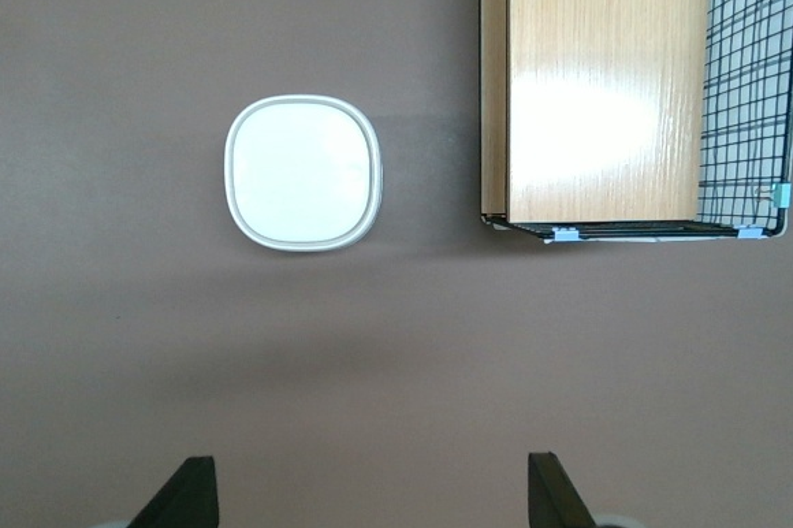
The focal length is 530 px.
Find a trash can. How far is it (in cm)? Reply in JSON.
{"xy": [302, 171], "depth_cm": 44.1}
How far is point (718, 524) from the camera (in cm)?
64.1
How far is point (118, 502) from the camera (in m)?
0.623
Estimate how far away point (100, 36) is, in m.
0.554
